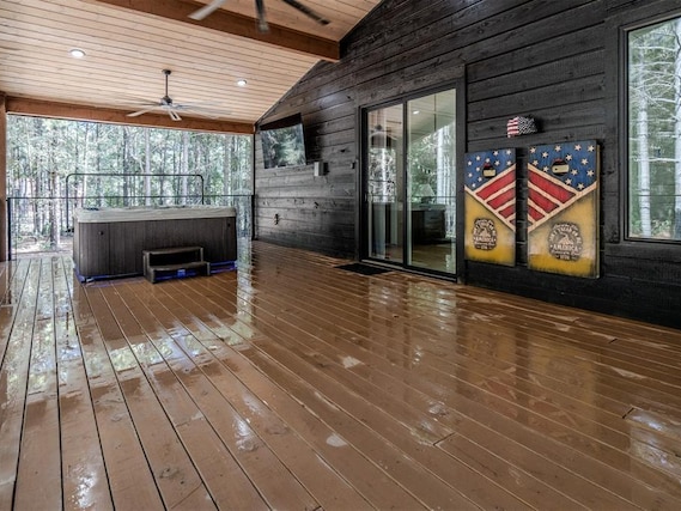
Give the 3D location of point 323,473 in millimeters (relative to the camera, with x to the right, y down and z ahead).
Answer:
(-53, 691, 1395)

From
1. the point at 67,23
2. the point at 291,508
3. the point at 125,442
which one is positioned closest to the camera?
the point at 291,508

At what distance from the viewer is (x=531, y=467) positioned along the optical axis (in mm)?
1422

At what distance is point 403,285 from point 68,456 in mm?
3369

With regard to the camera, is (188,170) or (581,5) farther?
(188,170)

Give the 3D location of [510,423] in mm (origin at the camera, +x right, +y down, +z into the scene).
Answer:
(659, 650, 1715)

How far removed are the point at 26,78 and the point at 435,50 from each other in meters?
5.33

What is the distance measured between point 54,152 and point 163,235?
9646 mm

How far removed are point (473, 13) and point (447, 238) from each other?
2180 millimetres

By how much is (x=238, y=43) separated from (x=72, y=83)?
250 cm

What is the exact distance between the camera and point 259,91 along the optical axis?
7218mm

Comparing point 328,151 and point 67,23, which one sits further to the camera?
point 328,151

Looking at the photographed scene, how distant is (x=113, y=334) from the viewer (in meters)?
2.83

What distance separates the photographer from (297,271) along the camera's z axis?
526 cm

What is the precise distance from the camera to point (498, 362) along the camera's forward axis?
7.76ft

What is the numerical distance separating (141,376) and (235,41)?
16.0ft

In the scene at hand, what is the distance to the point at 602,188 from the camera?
10.8 ft

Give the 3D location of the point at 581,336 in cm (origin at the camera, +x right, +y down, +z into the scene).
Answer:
(151, 51, 279)

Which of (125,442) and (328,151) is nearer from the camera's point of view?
(125,442)

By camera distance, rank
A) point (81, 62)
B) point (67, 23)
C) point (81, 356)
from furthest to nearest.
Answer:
point (81, 62) > point (67, 23) > point (81, 356)

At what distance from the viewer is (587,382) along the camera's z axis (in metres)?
2.09

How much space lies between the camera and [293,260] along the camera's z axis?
6.13m

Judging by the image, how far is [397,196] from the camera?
5.27 m
